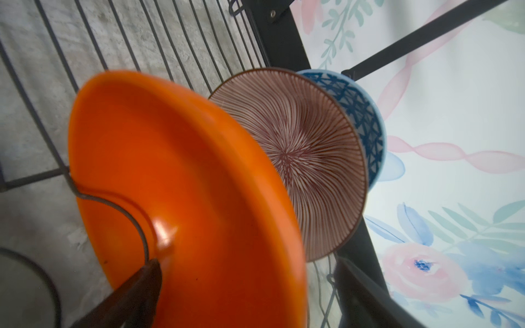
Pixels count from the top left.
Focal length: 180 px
Take the blue triangle-patterned bowl near column 359, row 107 as the reference point: in the frame, is the black dish rack near column 270, row 44 up or down from it?
up
To place the blue triangle-patterned bowl near column 359, row 107 at the black dish rack near column 270, row 44, which direction across the image would it travel, left or right?
left
Imagine the robot picked up the black dish rack near column 270, row 44 and placed it at the blue triangle-patterned bowl near column 359, row 107. Would it have moved the object closer to the camera or farther from the camera?
closer
